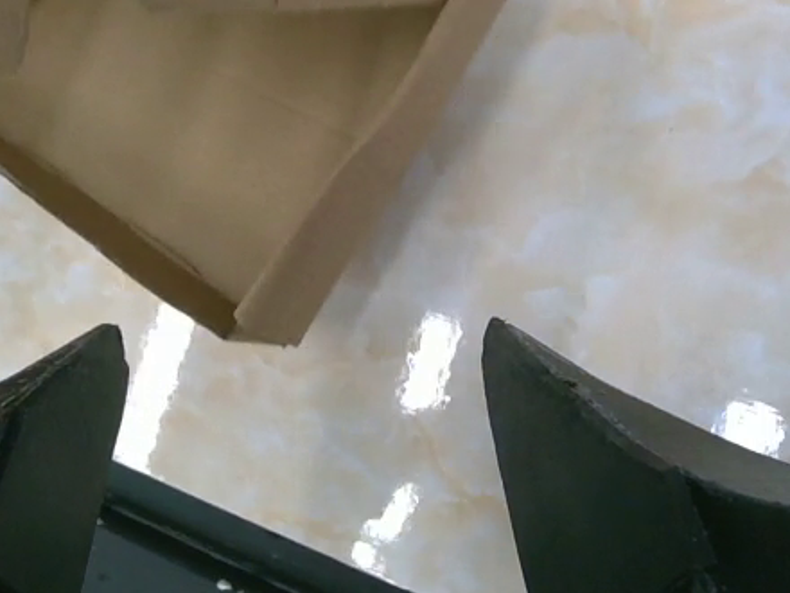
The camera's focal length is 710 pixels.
1. Is the open box seen at x=216, y=112 within 0.024 m of the gripper's line of approach? Yes or no?
No
2. What forward advance puts the fingertips level with the open box seen at x=216, y=112 (meters)? Leave out the unit.
0.118
